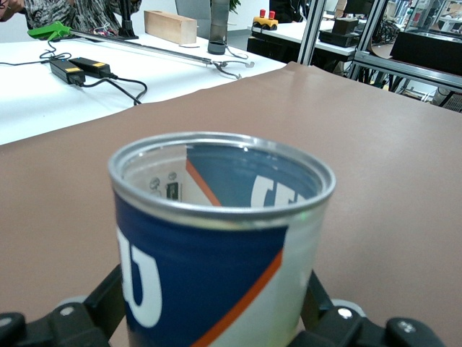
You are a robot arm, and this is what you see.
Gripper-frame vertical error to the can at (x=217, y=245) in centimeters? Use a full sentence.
Relative to where the jaws point in the wrist view, the can at (x=217, y=245) is 4.6 cm up.

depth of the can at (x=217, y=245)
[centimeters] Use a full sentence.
Measured from the camera, the can at (x=217, y=245) is 9.1 cm away.

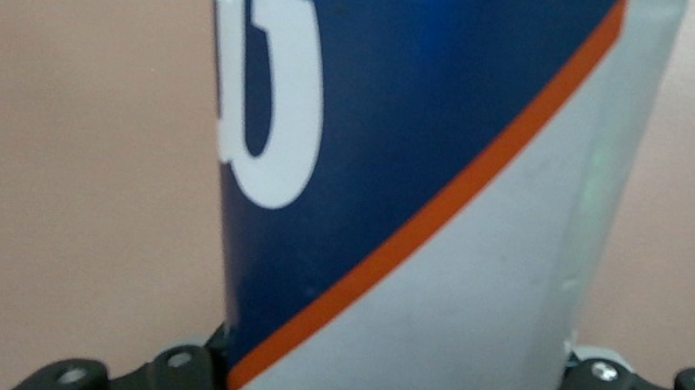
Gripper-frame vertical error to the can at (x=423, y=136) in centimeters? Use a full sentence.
Relative to where the jaws point in the wrist view, the can at (x=423, y=136) is 7.0 cm up.

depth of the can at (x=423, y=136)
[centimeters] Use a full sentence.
Measured from the camera, the can at (x=423, y=136) is 6.5 cm away.

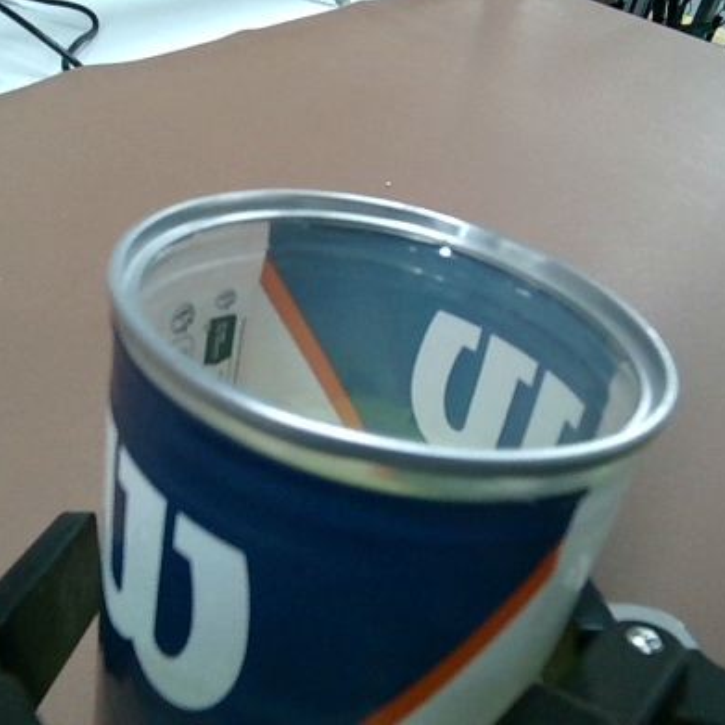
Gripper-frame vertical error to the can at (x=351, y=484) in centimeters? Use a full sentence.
Relative to where the jaws point in the wrist view, the can at (x=351, y=484) is 4.3 cm up.

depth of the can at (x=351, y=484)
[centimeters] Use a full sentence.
Measured from the camera, the can at (x=351, y=484) is 9.2 cm away.

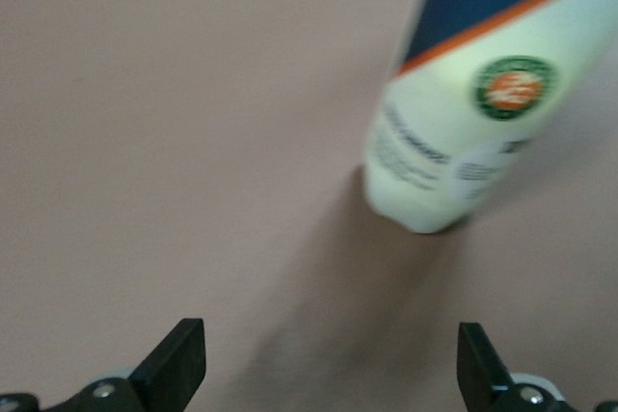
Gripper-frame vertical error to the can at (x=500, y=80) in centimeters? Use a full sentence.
Relative to where the jaws point in the wrist view, the can at (x=500, y=80) is 10.0 cm up.

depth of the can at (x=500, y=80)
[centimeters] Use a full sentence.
Measured from the camera, the can at (x=500, y=80) is 15.0 cm away.

